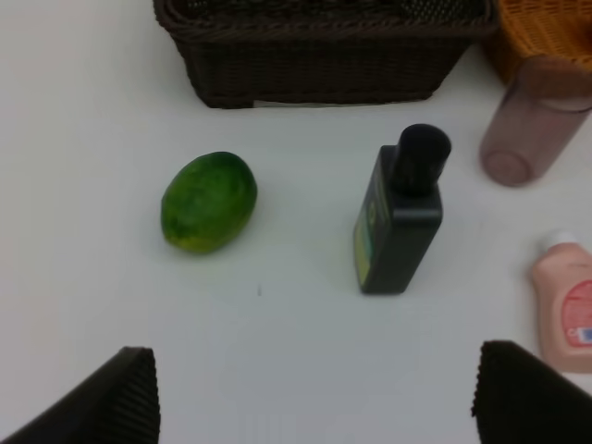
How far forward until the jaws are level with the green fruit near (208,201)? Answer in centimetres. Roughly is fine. Something like 26 centimetres.
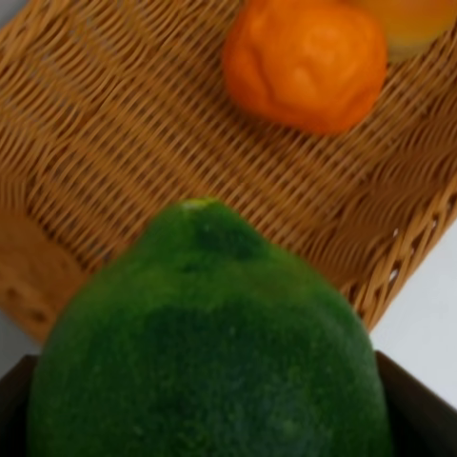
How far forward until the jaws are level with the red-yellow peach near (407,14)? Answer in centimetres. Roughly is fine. Something like 16 centimetres.
